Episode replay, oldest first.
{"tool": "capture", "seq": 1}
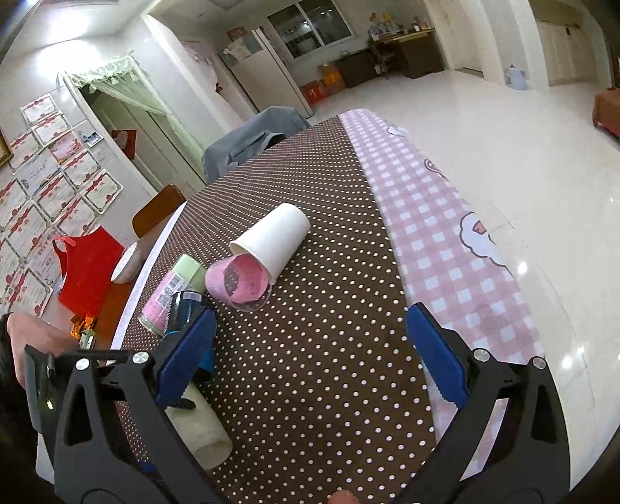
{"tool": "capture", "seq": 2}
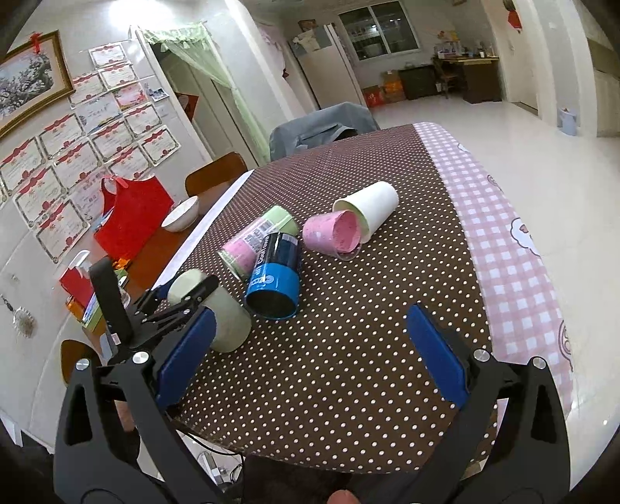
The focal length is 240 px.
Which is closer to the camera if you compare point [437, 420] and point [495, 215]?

point [437, 420]

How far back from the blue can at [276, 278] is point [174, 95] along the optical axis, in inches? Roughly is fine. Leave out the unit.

41

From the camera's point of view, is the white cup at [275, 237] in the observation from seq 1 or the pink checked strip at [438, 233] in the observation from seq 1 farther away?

white cup

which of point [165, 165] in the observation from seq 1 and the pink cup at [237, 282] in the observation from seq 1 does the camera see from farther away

point [165, 165] in the observation from seq 1

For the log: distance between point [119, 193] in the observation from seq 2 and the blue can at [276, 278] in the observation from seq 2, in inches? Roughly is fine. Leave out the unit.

38

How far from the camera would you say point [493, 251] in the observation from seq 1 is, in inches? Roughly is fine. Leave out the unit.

7

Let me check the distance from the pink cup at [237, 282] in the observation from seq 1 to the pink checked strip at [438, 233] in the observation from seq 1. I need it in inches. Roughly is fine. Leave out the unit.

9

